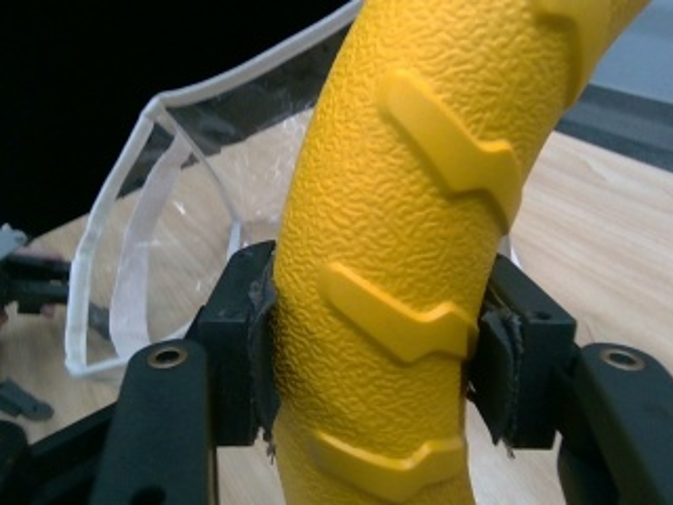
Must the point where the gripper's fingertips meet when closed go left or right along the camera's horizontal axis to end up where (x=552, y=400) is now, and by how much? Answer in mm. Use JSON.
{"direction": "right", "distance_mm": 28}

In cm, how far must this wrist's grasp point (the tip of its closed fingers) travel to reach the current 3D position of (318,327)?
4.1

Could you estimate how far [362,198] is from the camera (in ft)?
0.218

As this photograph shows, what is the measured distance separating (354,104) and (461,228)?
24 millimetres

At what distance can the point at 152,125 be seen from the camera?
30.0 centimetres

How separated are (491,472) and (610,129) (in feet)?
5.233

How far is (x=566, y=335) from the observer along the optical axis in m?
0.072

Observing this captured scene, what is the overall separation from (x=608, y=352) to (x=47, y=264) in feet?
1.274

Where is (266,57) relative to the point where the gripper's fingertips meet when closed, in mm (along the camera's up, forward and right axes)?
(139, 192, -54)

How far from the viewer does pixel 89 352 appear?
0.264 meters

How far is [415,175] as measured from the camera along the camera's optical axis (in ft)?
0.212

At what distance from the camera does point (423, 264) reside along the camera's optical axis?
0.068m

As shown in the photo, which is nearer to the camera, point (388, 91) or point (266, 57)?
point (388, 91)

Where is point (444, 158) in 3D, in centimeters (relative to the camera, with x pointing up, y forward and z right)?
(1.3, 6.3, 1.5)

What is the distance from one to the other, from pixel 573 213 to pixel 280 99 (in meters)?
0.277

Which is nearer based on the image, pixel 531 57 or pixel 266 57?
pixel 531 57

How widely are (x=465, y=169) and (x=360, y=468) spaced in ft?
0.164

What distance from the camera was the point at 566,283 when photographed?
35.7 cm

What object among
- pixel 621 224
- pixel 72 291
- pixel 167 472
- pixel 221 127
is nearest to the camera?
pixel 167 472

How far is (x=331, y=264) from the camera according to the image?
7.0cm

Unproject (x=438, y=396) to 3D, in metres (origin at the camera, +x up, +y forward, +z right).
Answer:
(-0.024, 0.075, 0.017)

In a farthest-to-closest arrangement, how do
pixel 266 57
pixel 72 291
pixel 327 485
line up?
pixel 266 57 → pixel 72 291 → pixel 327 485

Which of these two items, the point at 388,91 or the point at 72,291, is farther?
the point at 72,291

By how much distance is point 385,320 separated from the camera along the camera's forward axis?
0.068m

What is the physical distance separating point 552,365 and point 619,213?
0.398 m

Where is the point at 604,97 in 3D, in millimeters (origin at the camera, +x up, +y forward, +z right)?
(523, 1554, 906)

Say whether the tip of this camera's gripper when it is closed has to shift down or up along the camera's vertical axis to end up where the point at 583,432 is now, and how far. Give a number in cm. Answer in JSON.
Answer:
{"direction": "down", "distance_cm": 1.8}
